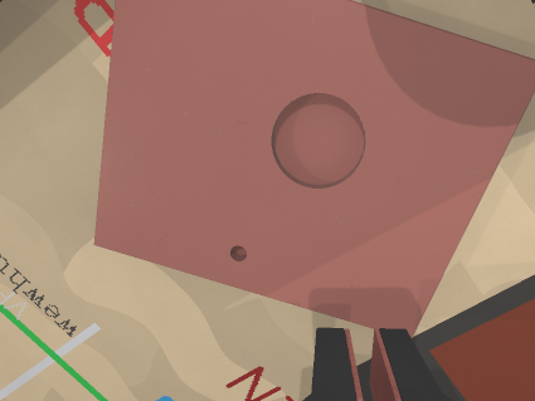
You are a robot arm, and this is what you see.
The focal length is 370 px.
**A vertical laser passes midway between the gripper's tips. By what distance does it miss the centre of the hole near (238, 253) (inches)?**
2

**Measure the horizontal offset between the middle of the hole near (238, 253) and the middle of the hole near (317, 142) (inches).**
2

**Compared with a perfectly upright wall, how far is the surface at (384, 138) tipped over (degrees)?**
90

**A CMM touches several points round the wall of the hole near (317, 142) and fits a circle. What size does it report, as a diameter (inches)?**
1

